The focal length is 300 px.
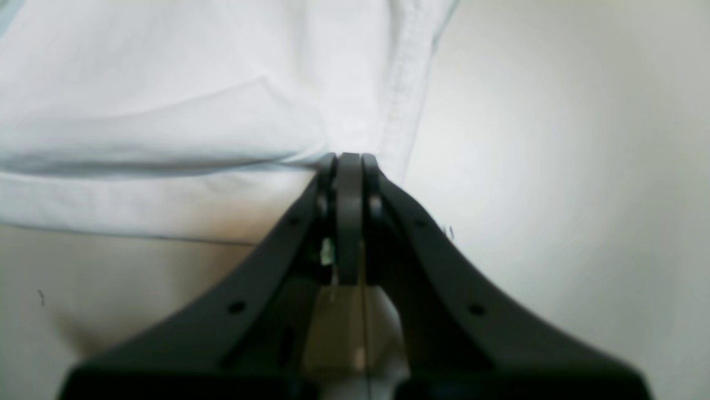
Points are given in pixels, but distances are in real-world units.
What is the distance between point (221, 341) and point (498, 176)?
0.363 feet

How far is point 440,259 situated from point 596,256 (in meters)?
0.093

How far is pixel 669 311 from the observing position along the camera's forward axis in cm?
12.2

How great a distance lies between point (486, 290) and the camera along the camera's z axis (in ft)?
0.203

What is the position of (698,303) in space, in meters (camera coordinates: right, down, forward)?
(0.140, 0.042, 0.121)

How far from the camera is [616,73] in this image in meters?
0.116

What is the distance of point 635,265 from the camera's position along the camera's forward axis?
0.121m

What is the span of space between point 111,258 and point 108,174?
0.033m

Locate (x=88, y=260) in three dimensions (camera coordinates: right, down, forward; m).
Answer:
(-0.108, 0.025, 0.122)

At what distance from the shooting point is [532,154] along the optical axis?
11.9 cm

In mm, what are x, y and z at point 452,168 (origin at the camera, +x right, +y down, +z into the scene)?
(39, -13, 120)

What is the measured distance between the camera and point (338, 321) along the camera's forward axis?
0.117 meters

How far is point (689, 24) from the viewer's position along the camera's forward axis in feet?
0.374

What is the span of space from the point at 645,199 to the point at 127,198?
0.668ft

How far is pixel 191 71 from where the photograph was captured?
11.9 centimetres

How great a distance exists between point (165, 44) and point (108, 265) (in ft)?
0.300

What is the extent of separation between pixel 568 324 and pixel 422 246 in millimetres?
95

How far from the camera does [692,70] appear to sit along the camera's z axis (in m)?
0.115
